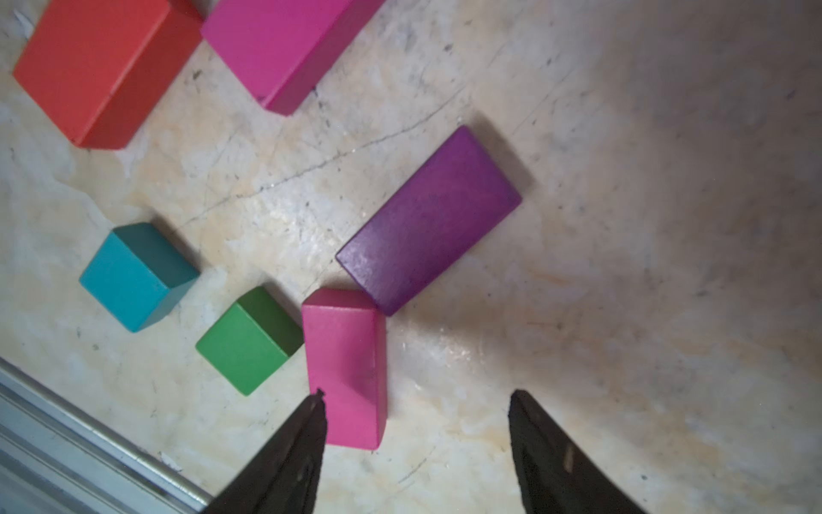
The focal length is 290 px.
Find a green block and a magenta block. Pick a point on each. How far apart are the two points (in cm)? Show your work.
Green block: pixel (249, 340), depth ≈ 11.3 cm
Magenta block: pixel (284, 44), depth ≈ 8.7 cm
Gap across the image ≈ 9.4 cm
Depth gap = 11.3 − 8.7 = 2.6 cm
Straight-line distance = √(gap across the image² + depth gap²) = √(9.4² + 2.6²) = 9.8 cm
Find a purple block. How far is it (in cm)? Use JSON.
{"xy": [429, 220], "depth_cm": 9.4}
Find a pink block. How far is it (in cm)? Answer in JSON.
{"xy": [345, 369], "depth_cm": 10.8}
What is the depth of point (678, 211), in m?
0.098
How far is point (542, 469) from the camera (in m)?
0.073
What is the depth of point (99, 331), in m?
0.142
